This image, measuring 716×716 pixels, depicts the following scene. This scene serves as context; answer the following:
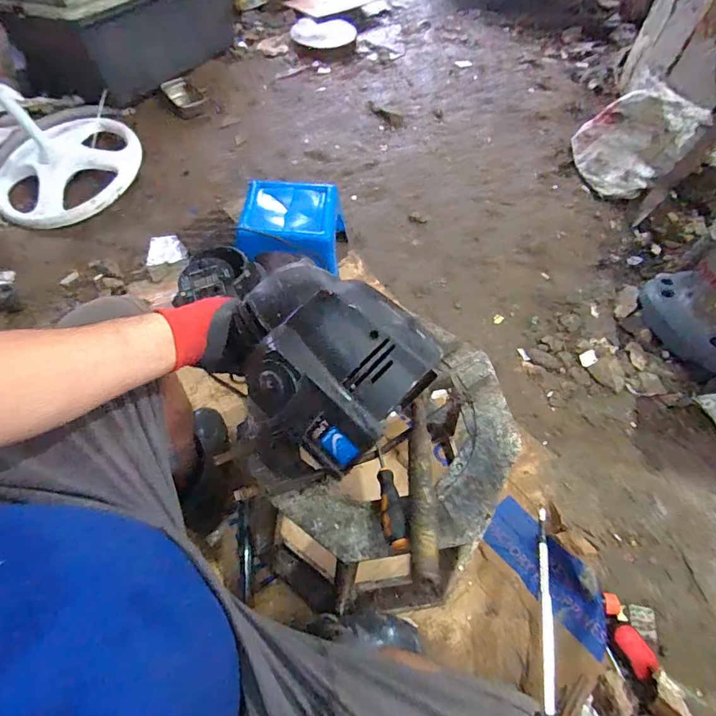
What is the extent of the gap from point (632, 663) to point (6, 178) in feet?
6.595

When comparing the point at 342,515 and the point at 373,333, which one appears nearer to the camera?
the point at 373,333

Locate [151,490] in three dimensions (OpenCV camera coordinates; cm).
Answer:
(-22.4, 14.4, 45.0)

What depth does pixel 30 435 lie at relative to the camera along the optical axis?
36.0cm

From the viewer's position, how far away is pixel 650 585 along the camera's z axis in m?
0.816

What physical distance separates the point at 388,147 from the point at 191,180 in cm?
71.7

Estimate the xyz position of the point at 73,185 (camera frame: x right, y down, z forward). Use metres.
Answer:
(-0.880, -0.531, 1.288)

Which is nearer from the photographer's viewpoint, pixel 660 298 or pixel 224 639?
pixel 224 639

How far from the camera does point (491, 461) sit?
0.595 m

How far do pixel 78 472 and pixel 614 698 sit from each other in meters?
0.863

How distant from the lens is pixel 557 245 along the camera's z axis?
138.9cm

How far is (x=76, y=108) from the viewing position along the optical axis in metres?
1.460

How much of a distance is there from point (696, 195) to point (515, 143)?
628mm

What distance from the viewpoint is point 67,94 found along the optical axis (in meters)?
1.538

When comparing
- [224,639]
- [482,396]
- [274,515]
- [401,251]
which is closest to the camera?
[224,639]

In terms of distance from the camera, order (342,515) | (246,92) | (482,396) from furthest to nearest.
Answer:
1. (246,92)
2. (482,396)
3. (342,515)

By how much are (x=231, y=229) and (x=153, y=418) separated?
0.888 m

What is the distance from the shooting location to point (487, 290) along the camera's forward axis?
1268 millimetres

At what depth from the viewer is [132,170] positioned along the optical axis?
1.305 meters

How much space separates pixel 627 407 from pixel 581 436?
0.554 feet

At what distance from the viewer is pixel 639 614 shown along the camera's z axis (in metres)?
0.796

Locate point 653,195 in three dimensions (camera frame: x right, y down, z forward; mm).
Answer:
(1007, -554, 1452)

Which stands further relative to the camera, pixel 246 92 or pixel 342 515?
pixel 246 92
